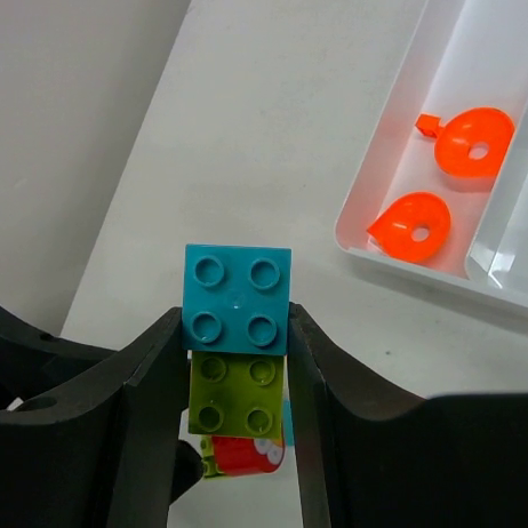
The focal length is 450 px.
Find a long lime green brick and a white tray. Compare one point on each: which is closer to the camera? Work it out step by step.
Long lime green brick: at (234, 388), depth ~ 14.2 cm
White tray: at (527, 48), depth ~ 29.0 cm
Depths: 14.2 < 29.0
Answer: long lime green brick
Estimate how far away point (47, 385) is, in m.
0.194
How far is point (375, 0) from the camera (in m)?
0.398
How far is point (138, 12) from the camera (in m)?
0.675
